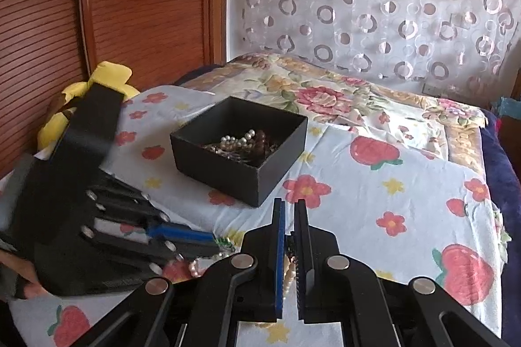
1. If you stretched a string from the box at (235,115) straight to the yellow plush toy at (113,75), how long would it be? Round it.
0.54 metres
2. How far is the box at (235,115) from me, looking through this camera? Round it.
0.40 metres
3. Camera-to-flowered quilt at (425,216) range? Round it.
0.29 metres
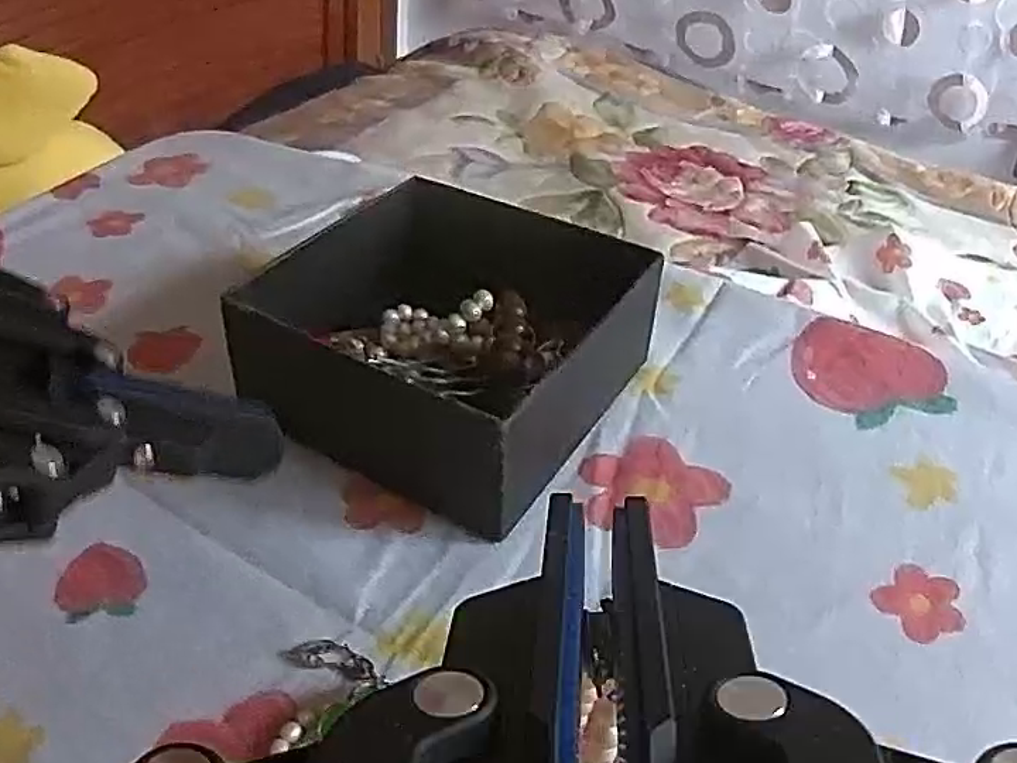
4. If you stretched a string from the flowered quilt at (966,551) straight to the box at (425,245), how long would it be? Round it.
0.27 metres
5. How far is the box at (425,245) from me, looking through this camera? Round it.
0.40 metres
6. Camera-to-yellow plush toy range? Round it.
0.67 metres
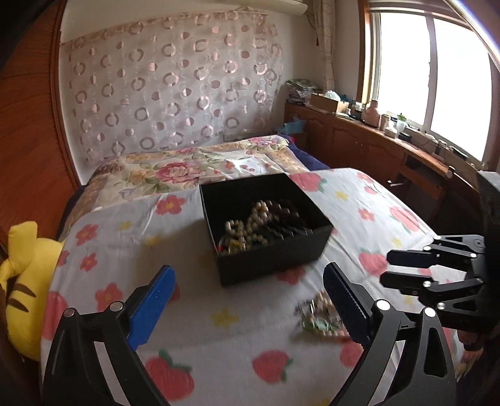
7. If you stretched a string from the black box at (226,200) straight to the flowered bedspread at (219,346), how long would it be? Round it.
0.19 metres
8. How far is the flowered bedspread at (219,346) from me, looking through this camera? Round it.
0.14 metres
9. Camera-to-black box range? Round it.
0.27 metres
